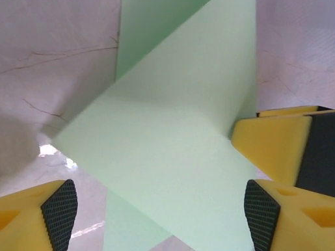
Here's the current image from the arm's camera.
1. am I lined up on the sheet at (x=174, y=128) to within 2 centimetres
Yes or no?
Yes
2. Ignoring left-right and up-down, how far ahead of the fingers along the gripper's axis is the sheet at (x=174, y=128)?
About 4.8 centimetres
